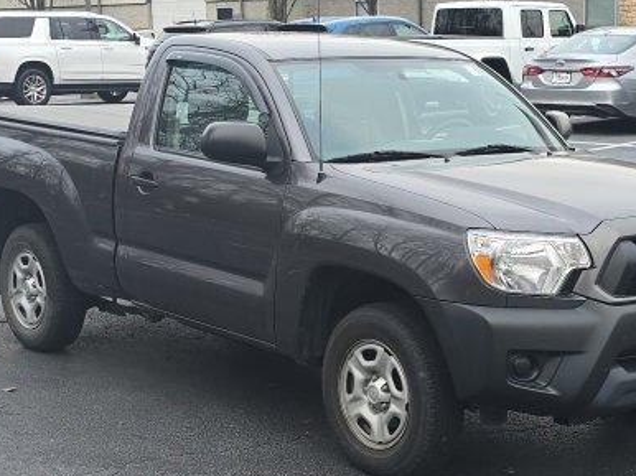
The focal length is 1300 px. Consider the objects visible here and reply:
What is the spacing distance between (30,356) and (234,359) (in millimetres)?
1169

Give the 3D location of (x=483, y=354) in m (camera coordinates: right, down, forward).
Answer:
(0.61, 0.43, 4.75)

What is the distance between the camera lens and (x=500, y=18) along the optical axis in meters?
23.7

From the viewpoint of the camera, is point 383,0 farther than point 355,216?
Yes

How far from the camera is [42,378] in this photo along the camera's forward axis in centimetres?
695

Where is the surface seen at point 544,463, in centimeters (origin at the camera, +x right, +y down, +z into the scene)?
(96, 96, 549)

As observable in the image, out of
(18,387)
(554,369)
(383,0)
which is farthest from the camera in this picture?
(383,0)

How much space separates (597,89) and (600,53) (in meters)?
0.68

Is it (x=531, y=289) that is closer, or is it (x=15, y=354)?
(x=531, y=289)

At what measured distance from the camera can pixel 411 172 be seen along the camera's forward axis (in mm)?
5440

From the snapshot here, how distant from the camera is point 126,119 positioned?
293 inches

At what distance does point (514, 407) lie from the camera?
15.9 ft

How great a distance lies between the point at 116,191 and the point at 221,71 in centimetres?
86

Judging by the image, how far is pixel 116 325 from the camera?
8142 mm

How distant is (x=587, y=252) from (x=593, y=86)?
14.8 m

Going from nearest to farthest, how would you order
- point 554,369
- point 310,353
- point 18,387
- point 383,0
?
point 554,369 → point 310,353 → point 18,387 → point 383,0

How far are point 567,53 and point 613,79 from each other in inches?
37.2

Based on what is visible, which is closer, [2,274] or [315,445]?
[315,445]

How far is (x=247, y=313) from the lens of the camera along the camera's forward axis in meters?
5.76

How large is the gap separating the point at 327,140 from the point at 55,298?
7.34 ft

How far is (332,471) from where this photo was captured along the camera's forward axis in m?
5.41

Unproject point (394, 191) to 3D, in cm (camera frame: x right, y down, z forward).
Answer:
(30, -18, 517)

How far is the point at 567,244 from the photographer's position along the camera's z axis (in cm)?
474
